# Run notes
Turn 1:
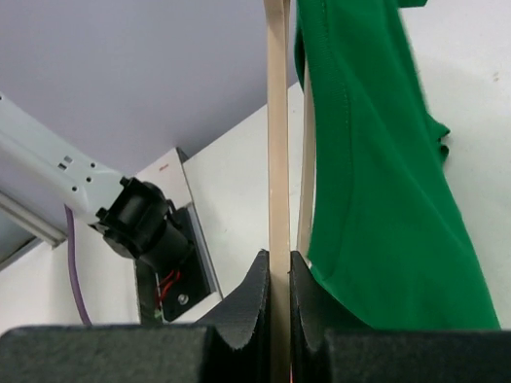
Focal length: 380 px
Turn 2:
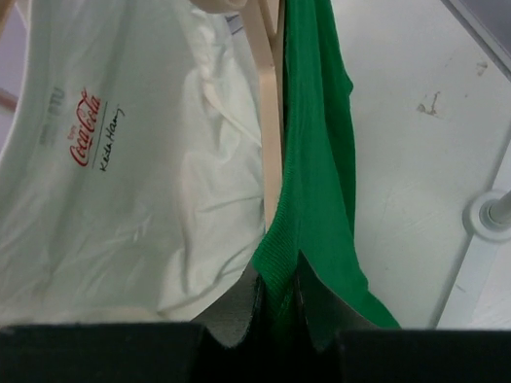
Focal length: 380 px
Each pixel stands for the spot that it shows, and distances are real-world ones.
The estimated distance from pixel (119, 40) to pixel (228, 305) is 0.334 m.
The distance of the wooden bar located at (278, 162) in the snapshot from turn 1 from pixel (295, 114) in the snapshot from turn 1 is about 0.560 m.
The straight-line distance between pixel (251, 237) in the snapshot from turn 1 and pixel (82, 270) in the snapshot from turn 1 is 0.347 m.
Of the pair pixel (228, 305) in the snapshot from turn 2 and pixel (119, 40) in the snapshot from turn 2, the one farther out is pixel (119, 40) in the snapshot from turn 2.
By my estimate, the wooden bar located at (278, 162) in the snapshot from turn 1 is 0.128 m from the camera.
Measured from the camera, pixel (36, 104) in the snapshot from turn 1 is 0.679 m away.
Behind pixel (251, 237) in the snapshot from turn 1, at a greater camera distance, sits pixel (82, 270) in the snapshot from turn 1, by 0.160 m.
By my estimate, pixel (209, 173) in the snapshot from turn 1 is 0.693 m from the camera.
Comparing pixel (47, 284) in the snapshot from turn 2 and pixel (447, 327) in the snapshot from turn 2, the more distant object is pixel (447, 327) in the snapshot from turn 2.
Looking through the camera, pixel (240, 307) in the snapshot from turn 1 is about 0.092 m away.
